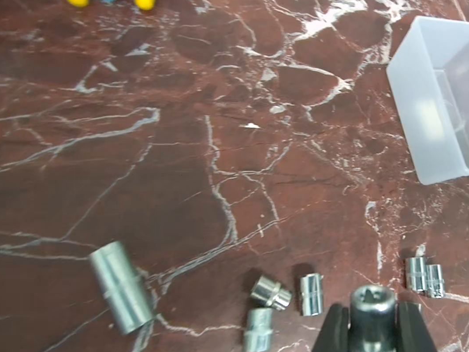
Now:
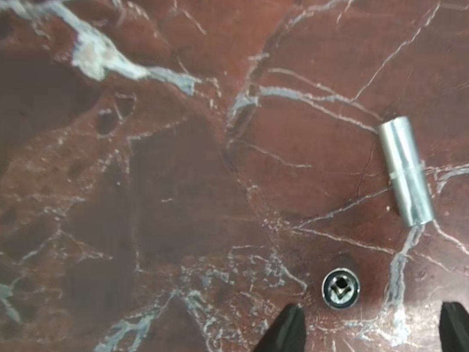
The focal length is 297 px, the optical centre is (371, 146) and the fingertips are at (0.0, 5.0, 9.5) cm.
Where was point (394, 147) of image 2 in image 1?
[105, 270]
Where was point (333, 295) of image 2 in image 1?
out of view
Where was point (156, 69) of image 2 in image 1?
out of view
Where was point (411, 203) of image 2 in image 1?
[127, 313]
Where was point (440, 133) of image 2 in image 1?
[161, 244]
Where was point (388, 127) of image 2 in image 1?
[98, 254]
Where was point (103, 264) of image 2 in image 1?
out of view
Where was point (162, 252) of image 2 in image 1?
out of view
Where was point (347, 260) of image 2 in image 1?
out of view
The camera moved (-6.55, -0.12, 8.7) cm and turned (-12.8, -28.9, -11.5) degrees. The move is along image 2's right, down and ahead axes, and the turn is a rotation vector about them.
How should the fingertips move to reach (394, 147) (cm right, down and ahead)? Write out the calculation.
Same point in image 1: (105, 270)
Lens distortion: small
Without the rotation = (105, 270) rotated by (12.8, 28.9, 11.5) degrees = (300, 150)
Disparity in x = 300 - 394 = -94 px
Pixels from centre = 300 - 371 = -71 px
Depth = (focal length · move right - pixels from centre · move ahead) / disparity = (297 · (-6.55) - (-71) · 8.7) / (-94) = (-1945.35 - (-617.7)) / (-94) = -1327.65 / (-94) = 14.1 cm
Right of the camera = (x - centre x) · depth / focal length = (394 - 371) · 14.1 / 297 = 1.1 cm
Down from the camera = (y - centre y) · depth / focal length = (147 - 146) · 14.1 / 297 = 0.0 cm
From the fingertips = (right, down, depth) - fingertips = (1.1, 0.0, 14.1) - (0.0, 5.0, 9.5) = (1.1, -5.0, 4.6) cm
Between the fingers? no
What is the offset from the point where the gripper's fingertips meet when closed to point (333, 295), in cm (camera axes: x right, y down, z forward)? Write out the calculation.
Same point in image 1: out of view, so can't triangulate
Estimated depth ≈ 12.9 cm
Right of the camera ≈ -1.7 cm
Down from the camera ≈ 6.0 cm
From the fingertips = (right, down, depth) - fingertips = (-1.7, 6.0, 12.9) - (0.0, 5.0, 9.5) = (-1.7, 1.0, 3.4) cm
Between the fingers? no
